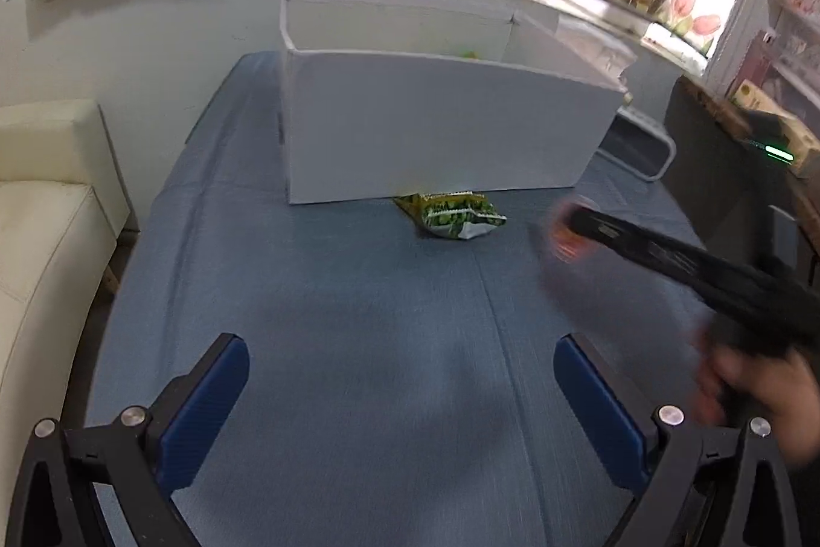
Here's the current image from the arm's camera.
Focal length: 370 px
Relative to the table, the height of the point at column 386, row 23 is 8.0 centimetres.
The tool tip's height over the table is 8.1 centimetres.
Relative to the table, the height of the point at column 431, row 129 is 6.5 centimetres.
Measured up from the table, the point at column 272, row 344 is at 0.0 centimetres.
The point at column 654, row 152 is 4.4 centimetres above the table.
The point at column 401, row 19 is 8.7 centimetres above the table.
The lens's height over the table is 19.8 centimetres.
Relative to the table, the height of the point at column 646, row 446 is 13.6 centimetres.
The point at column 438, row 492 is 0.0 centimetres above the table.
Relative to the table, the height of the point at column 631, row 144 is 3.6 centimetres.
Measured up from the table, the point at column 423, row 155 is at 4.1 centimetres.
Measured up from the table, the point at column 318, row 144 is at 5.4 centimetres.
